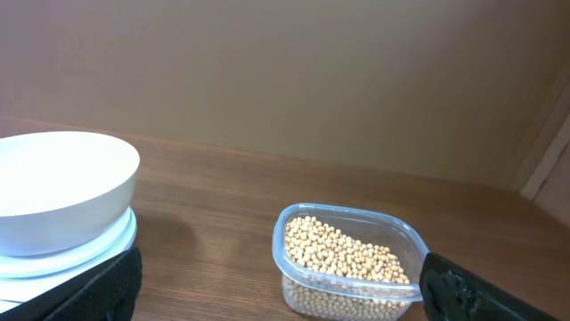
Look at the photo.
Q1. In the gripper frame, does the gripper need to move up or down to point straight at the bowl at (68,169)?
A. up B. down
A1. B.

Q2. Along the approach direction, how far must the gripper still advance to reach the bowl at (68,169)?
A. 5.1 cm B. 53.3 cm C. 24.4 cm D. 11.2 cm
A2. C.

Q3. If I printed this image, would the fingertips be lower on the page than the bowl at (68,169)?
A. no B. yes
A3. B.

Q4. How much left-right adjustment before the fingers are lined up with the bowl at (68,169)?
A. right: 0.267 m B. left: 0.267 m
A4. B.

